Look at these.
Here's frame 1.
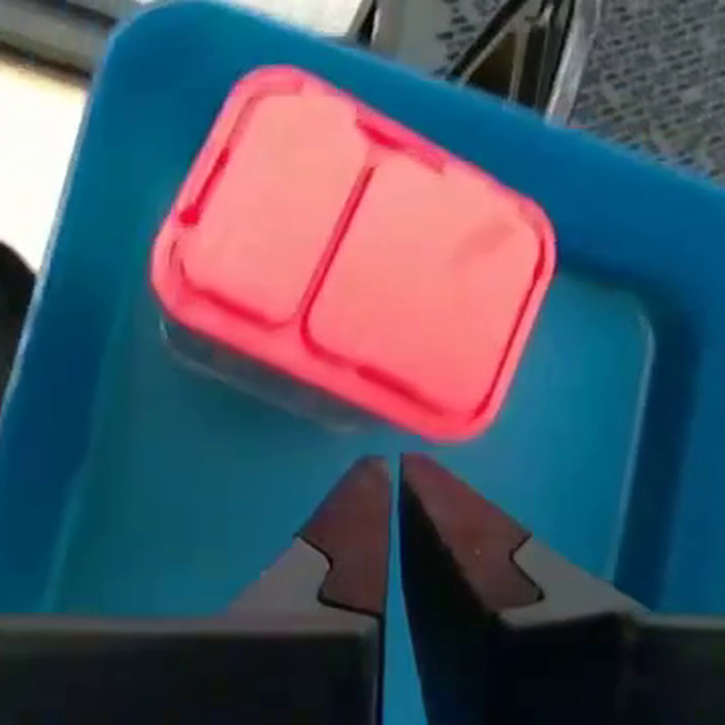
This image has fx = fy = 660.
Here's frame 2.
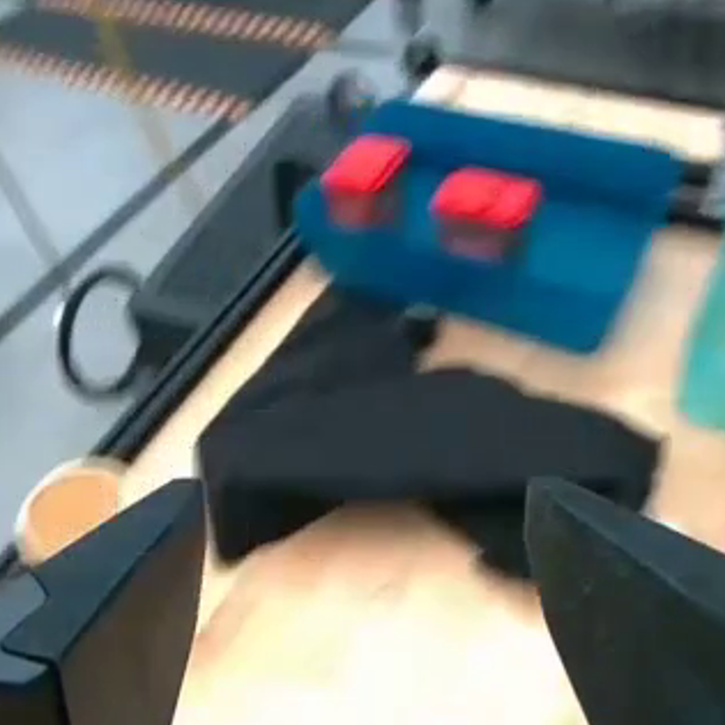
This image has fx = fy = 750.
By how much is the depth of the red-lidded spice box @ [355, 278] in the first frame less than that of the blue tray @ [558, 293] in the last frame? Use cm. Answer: 39.8
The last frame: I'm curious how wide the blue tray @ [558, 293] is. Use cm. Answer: 25.6
